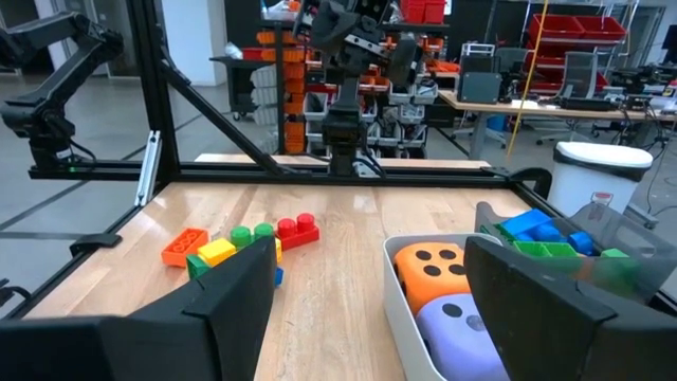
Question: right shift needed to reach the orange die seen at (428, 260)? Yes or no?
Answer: yes

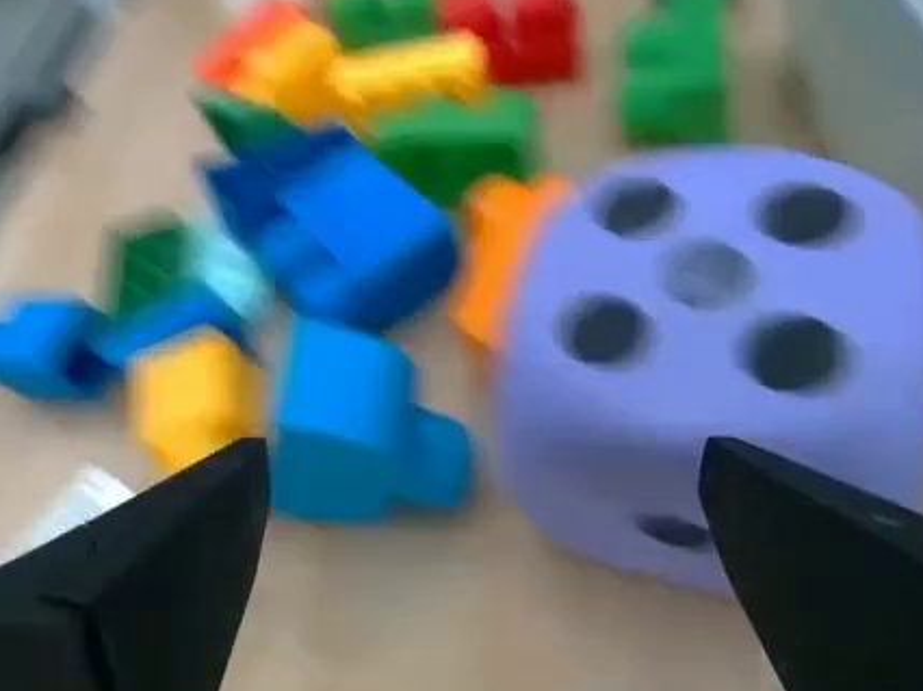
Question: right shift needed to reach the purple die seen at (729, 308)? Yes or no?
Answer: yes

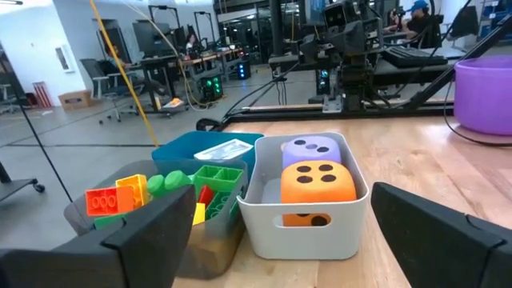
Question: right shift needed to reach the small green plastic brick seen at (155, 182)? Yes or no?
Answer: no

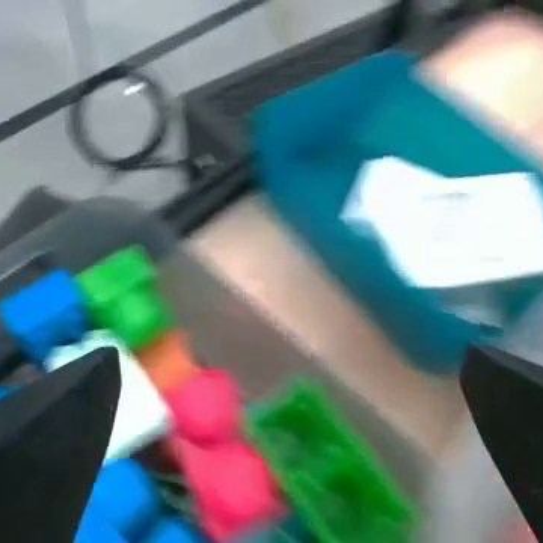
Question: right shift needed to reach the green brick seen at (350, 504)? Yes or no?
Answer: yes

